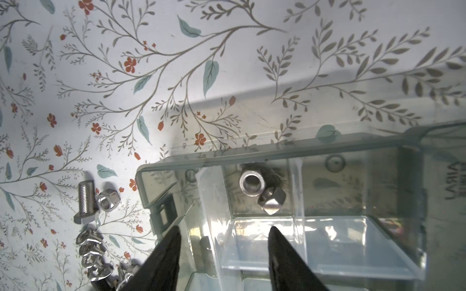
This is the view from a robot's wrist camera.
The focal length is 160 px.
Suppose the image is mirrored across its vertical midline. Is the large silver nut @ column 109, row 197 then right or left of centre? right
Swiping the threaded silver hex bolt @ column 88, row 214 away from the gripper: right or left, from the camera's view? left
